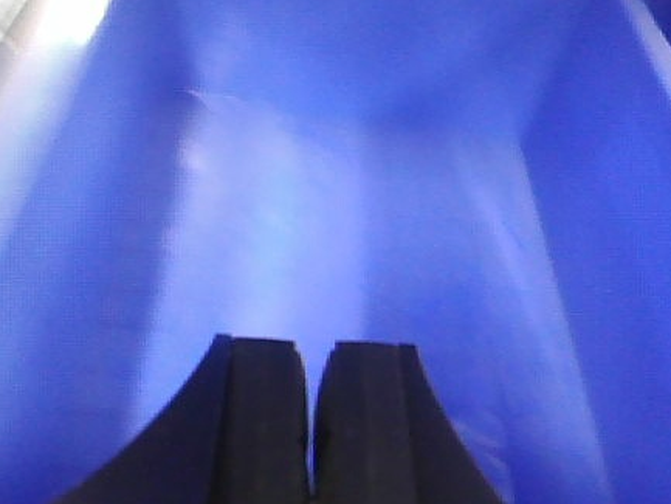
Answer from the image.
* **the point at (372, 103) camera range:** 0.633m
* **depth reading for the point at (448, 329):** 0.511m
* **closer to viewer the point at (239, 110) vs the point at (141, 464):** The point at (141, 464)
* **camera-to-point at (132, 452) distance:** 0.088m
* **farther item, the point at (217, 129) vs the point at (214, 445):** The point at (217, 129)
